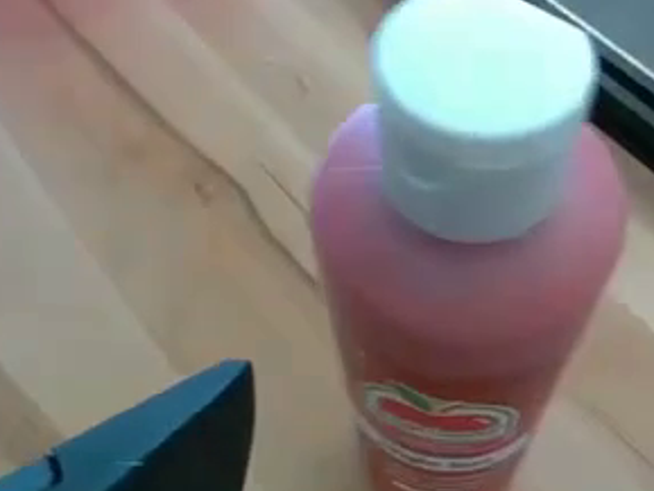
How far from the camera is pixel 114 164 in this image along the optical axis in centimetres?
29.8

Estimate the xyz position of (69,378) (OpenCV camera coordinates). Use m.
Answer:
(-0.082, 0.043, 0.250)

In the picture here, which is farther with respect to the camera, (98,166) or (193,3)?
(193,3)

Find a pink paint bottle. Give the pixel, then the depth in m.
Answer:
[471, 256], 0.097 m

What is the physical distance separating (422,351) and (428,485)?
74 millimetres

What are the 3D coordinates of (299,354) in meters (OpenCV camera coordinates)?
(-0.008, 0.036, 0.246)

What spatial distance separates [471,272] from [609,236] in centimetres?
2.1

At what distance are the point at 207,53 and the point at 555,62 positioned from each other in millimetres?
261

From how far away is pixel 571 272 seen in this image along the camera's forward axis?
9.7cm

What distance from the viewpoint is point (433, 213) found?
3.70 inches

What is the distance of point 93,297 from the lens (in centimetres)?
26.6

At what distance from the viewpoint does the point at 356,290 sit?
0.349 ft

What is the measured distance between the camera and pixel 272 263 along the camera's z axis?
0.27m

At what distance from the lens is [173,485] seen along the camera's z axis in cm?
8.2

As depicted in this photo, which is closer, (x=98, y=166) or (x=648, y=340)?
(x=648, y=340)

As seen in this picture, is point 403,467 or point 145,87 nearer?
point 403,467

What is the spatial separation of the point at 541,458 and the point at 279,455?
8.1 centimetres

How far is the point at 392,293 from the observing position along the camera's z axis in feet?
0.34
